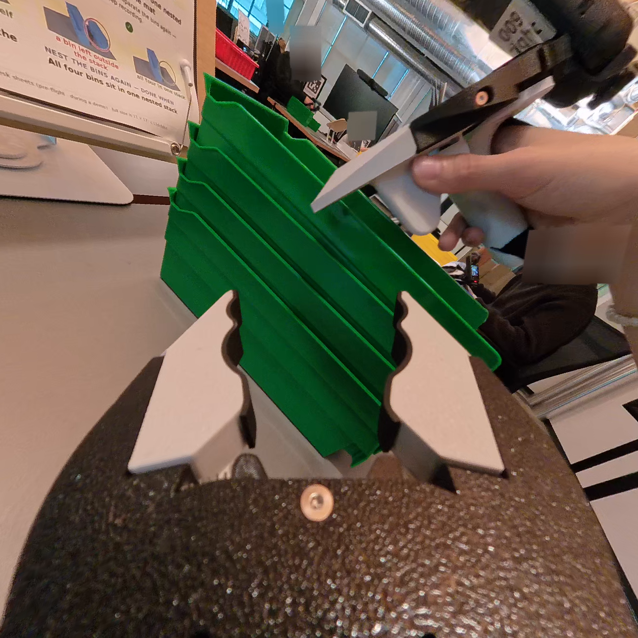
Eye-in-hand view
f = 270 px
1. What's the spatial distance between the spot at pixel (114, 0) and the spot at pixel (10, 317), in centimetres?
Approximately 27.5 centimetres.
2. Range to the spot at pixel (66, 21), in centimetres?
Approximately 20.6 centimetres.
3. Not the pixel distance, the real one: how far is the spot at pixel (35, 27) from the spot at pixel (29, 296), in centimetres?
Approximately 19.4 centimetres.
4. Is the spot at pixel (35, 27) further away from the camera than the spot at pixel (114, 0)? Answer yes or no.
No.
